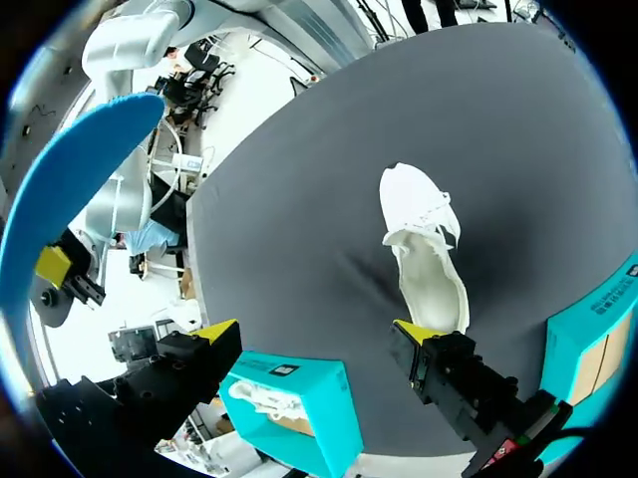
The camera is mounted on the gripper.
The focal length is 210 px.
camera range to point x=384, y=227	350 mm
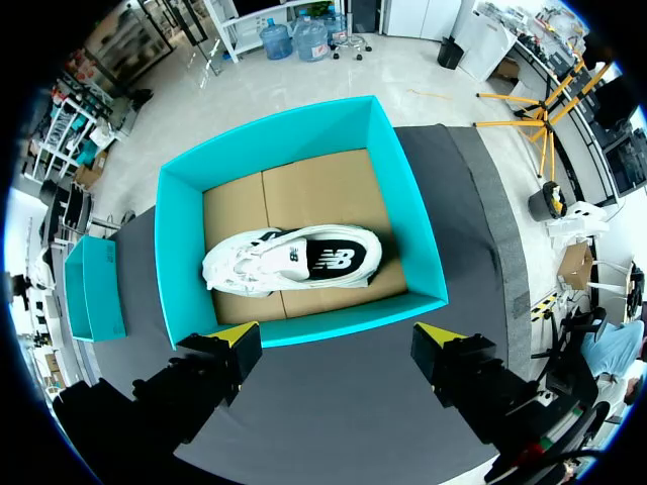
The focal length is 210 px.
camera range to point x=507, y=268	344 mm
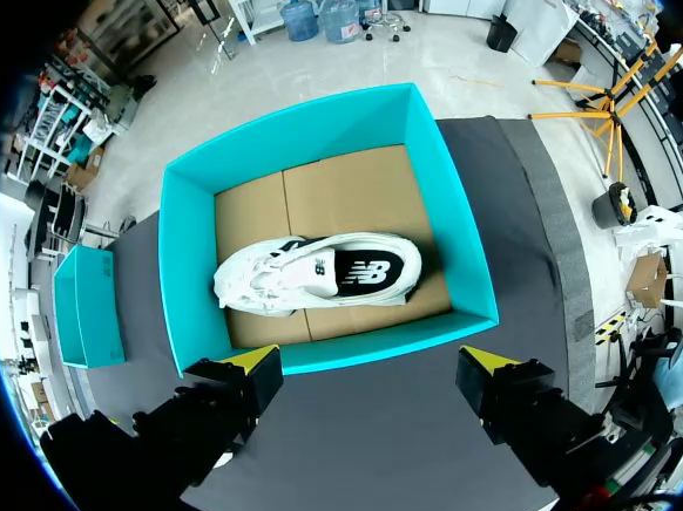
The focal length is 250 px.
camera range to point x=354, y=469	309 mm
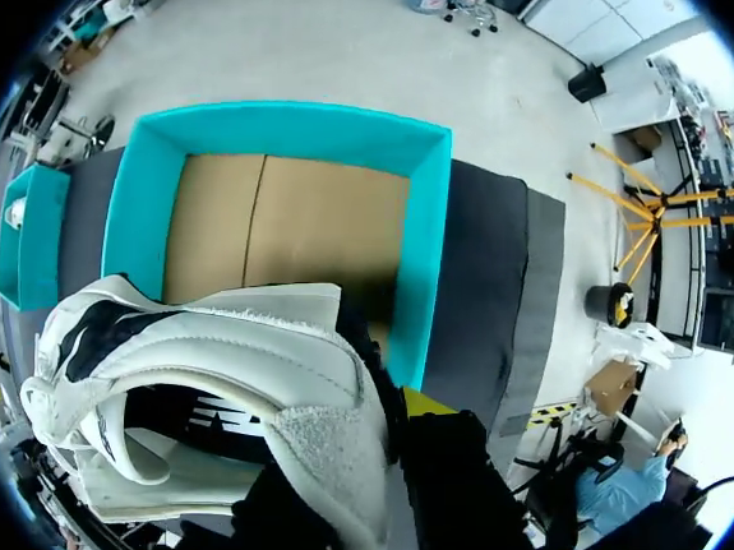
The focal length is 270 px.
camera range to point x=161, y=211	297 mm
